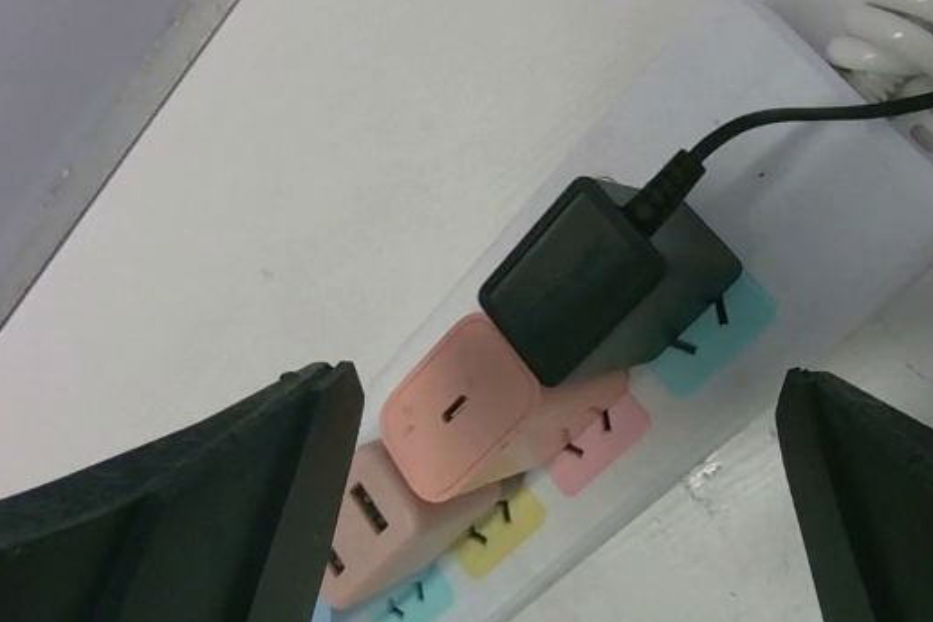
* **fingertips to the black plug along approach axis:** 1.3 centimetres
* **lateral correction for the free teal socket at (733, 321):** Right by 3.8 centimetres
* **lateral gap from the gripper to the black plug:** Right by 1.0 centimetres
* **forward distance from the fingertips along the approach axis to the free teal socket at (733, 321):** 2.9 centimetres
